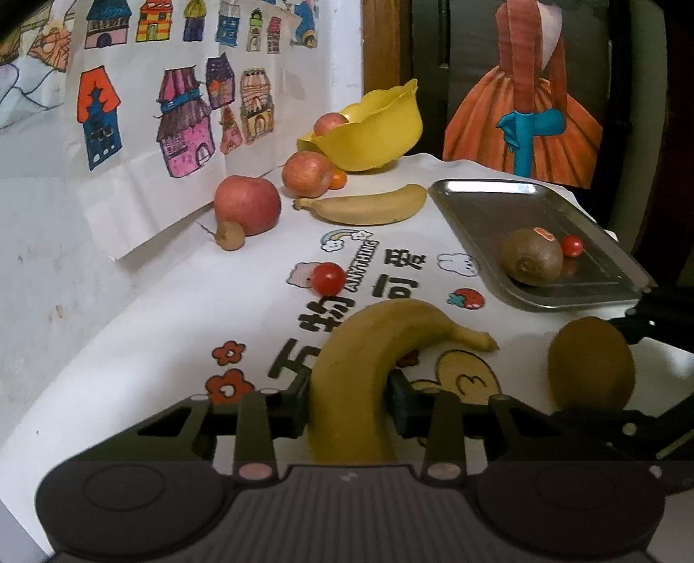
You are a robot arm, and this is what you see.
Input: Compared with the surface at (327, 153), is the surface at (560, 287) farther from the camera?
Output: No.
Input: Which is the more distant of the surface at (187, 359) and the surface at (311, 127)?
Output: The surface at (311, 127).
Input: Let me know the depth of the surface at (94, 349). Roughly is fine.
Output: 18 cm.
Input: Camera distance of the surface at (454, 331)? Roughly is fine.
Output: 18 cm.
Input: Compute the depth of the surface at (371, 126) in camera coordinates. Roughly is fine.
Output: 41 cm.
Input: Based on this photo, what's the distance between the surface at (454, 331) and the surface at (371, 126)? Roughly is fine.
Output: 35 cm.
